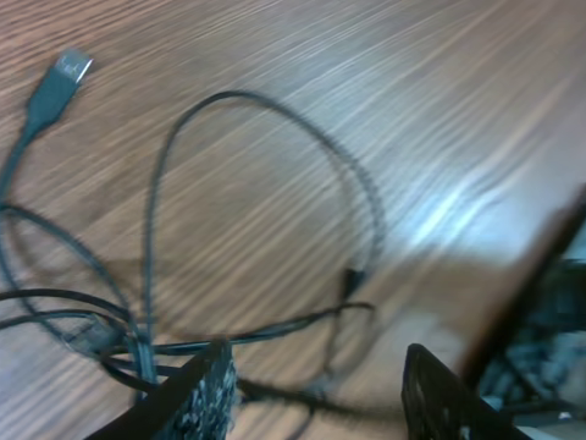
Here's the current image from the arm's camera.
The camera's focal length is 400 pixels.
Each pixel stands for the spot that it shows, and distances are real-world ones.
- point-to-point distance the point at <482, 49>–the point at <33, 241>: 0.374 meters
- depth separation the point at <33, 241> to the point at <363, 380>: 0.078 meters
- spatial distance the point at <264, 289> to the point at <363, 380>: 0.105 meters
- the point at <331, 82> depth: 0.280 meters
